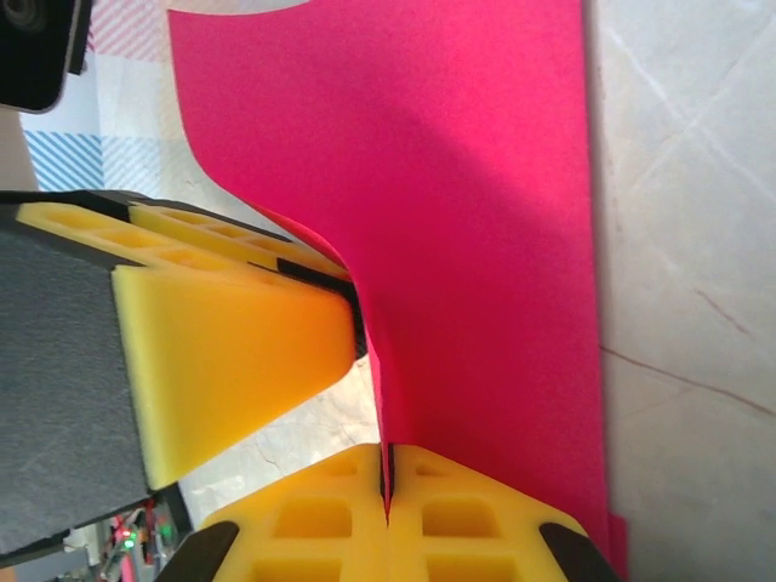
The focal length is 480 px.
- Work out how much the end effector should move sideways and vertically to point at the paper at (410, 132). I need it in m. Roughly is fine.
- 0.00 m to the right and 0.06 m up should do it.
